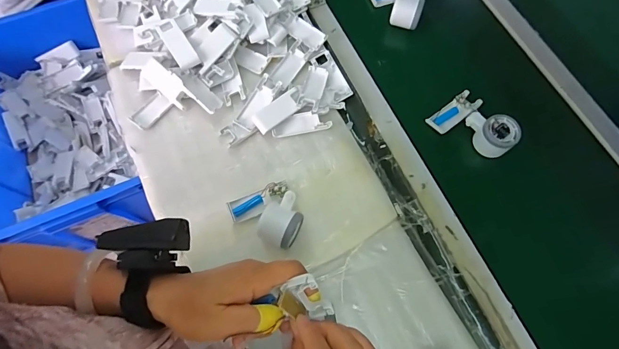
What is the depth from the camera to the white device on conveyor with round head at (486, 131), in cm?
60.4
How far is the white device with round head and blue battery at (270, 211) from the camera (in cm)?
53.5
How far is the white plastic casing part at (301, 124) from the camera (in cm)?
62.2
